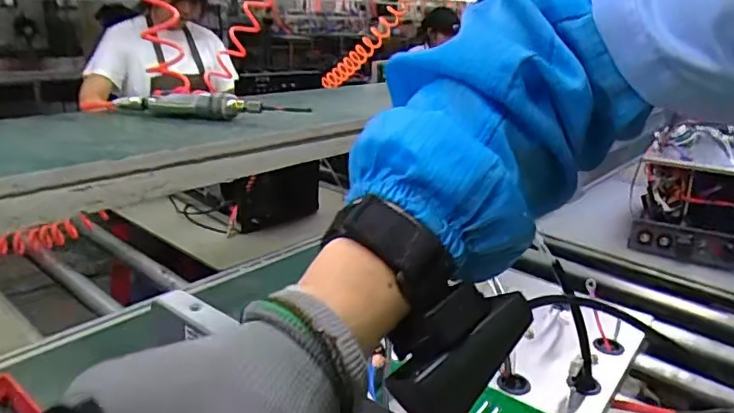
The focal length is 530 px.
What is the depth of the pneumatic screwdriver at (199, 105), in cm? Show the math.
Opposite edges: (112, 101), (312, 111)
Physical span across the view ≈ 32.0 cm
Apparent span = sqrt((312 - 112)^2 + (111 - 101)^2) = 200 px
Depth = focal length * physical span / apparent span = 530 * 32.0 / 200 = 84.8 cm
